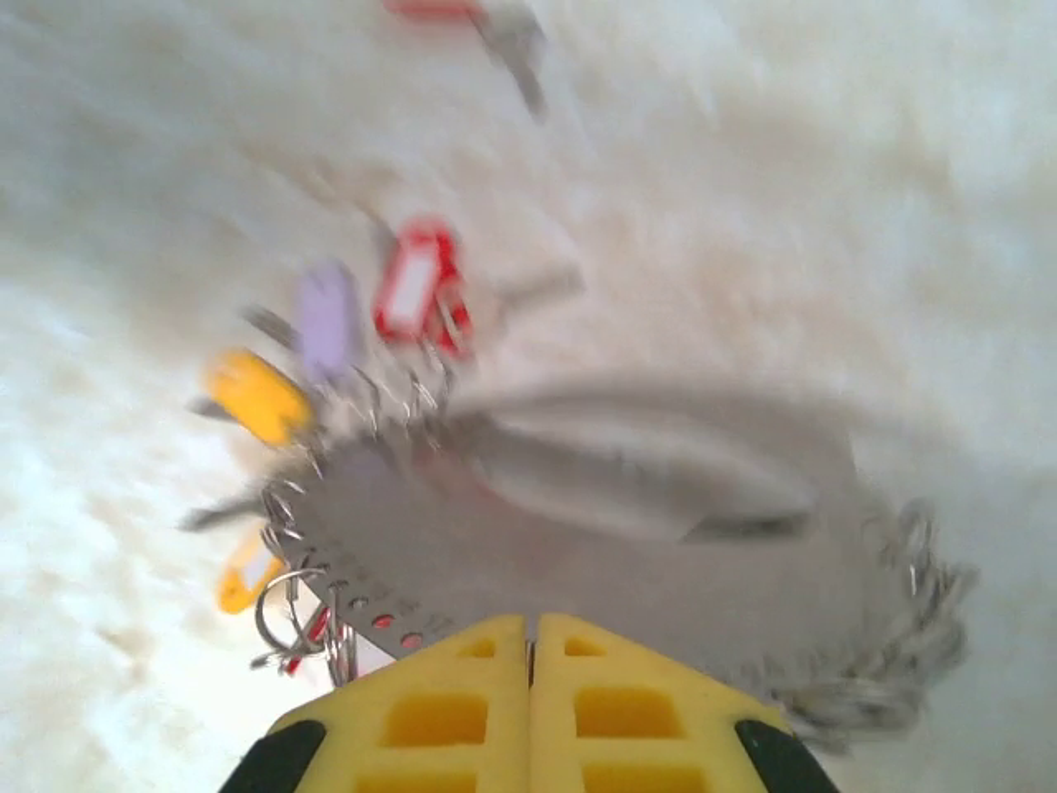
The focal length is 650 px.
Tell me if the yellow tag at (248, 387) would slide into a 4 cm opening without touching the sides. -> yes
Give an estimate of the distance between the red-tagged key at (420, 268) and the yellow tag at (248, 387). I need it in centimetres. Number only. -> 7.8
